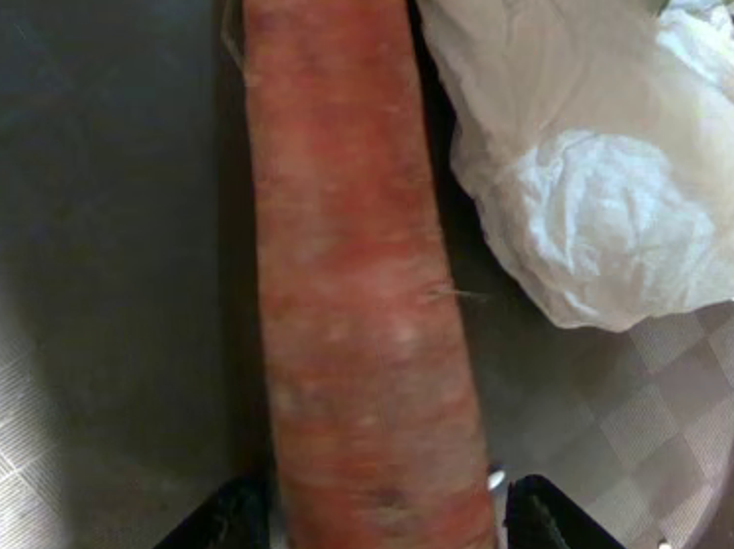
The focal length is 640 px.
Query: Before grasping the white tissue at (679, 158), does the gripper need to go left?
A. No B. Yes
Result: A.
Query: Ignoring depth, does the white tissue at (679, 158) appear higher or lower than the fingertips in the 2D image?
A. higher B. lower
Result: A.
